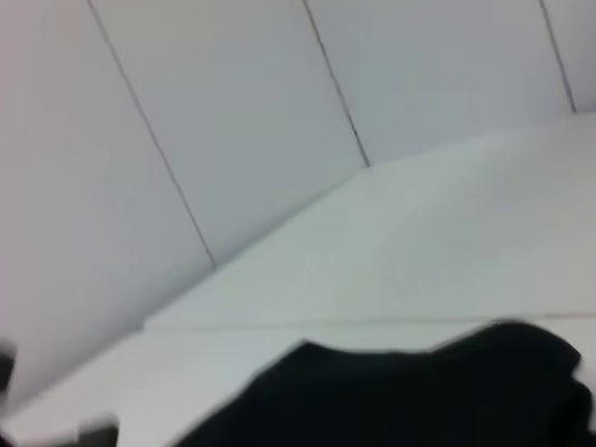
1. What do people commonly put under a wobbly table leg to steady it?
A folded piece of paper or card
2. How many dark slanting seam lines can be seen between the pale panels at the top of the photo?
There are three dark seam lines between the panels.
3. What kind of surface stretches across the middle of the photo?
It is a plain, smooth white surface, with pale panels behind it.
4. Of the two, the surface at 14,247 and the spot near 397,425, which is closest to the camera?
the spot near 397,425
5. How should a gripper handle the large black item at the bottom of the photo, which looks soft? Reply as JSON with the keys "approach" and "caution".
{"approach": "Pinch a raised edge gently and lift slowly", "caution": "It is dark and partly out of frame, so check its shape before closing the gripper"}
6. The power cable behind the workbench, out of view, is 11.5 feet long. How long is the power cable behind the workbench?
11.5 feet
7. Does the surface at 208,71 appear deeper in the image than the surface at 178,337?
yep
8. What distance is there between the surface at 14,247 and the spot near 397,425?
633mm
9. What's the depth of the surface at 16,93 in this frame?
893mm
